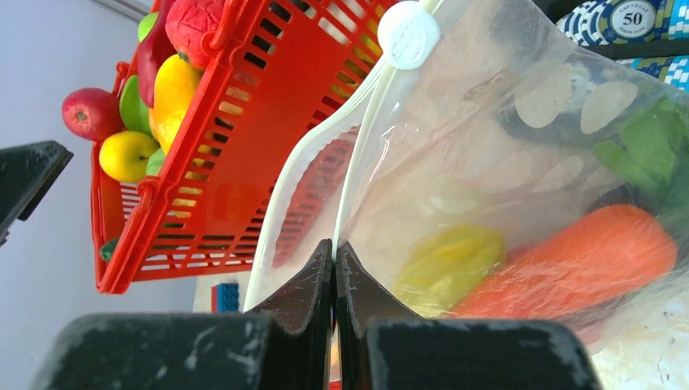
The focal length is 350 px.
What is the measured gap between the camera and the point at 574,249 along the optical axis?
22.7 centimetres

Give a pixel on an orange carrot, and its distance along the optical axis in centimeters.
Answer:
[585,260], 22.2 centimeters

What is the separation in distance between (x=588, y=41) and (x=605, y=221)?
14.1cm

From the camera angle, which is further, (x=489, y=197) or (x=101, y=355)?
(x=489, y=197)

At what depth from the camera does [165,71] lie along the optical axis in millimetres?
349

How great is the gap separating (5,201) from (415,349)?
33.3 centimetres

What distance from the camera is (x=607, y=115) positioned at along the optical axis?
23.0 cm

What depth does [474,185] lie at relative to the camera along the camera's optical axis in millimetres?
214

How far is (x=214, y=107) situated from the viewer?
30.7cm

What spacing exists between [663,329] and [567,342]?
299 mm

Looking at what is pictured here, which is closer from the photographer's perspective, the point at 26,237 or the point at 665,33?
the point at 665,33

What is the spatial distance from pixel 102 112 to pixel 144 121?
5.1 centimetres

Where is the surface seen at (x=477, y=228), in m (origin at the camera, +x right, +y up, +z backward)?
(0.086, -0.020, -0.227)

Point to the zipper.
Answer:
(355, 155)

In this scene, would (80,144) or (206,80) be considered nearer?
(206,80)

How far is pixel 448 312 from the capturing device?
9.00 inches

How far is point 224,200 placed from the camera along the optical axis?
38.8 cm

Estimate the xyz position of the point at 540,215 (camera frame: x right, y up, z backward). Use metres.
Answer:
(0.132, -0.012, -0.235)

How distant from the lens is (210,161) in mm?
346

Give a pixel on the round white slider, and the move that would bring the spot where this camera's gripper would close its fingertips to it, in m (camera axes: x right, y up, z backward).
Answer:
(409, 34), offset (0.024, 0.070, 0.042)
